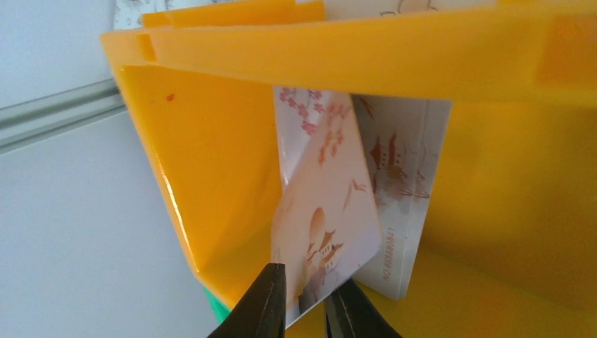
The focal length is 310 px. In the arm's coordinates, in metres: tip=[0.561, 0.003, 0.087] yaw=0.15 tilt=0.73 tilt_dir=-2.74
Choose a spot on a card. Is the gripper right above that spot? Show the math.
Card: at (326, 236)
Spot straight below the gripper: (305, 278)
Offset right in the picture ≈ 0.005 m
Offset up in the picture ≈ 0.017 m
Picture right, in the arm's axes = (cos(yaw), sin(yaw)) = (cos(0.15), sin(0.15)) = (0.989, 0.149)
Picture up, in the arm's axes = (-sin(yaw), cos(yaw)) = (-0.149, 0.989)
Move = offset right × picture right + offset up × picture up = 0.005 × (0.989, 0.149) + 0.017 × (-0.149, 0.989) = (0.002, 0.018) m
Target = tip + move = (0.561, 0.003) + (0.002, 0.018) = (0.563, 0.021) m
Distance to move = √(0.002² + 0.018²) = 0.018 m
Lined up (within 0.02 m)? 0.018 < 0.02, so yes
